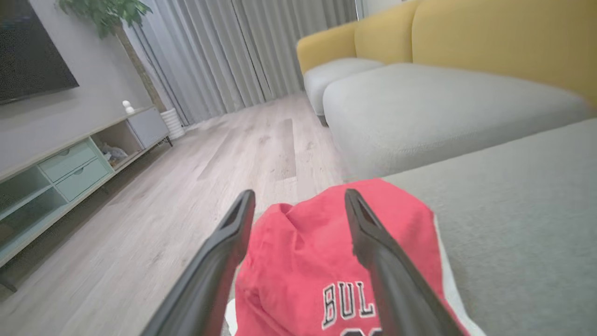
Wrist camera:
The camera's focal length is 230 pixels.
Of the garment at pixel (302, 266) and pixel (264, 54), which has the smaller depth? Going with the garment at pixel (302, 266).
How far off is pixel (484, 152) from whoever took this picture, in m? It's about 0.381 m away.
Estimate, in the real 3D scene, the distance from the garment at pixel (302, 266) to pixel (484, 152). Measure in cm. roughly 38.6 cm
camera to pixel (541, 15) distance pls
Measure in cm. Its depth is about 61.5 cm.
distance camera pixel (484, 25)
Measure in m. It's roughly 0.828 m from the lens.
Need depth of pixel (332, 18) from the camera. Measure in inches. Looks like 120.5 in.
